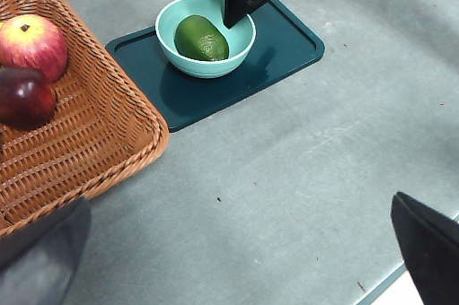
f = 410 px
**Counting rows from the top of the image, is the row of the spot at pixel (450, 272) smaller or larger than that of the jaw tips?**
Larger

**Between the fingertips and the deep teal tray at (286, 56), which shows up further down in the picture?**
The fingertips

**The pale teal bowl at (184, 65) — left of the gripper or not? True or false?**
True

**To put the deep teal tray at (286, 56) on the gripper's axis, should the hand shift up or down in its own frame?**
Down

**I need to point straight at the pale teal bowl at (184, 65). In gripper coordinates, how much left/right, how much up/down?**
Left 7.0 cm and down 5.1 cm

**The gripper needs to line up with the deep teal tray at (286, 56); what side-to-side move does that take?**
Right 5.8 cm

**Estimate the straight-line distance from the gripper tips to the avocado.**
39.2 cm

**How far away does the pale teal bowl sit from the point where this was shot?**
48.1 cm

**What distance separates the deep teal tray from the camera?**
55.6 cm

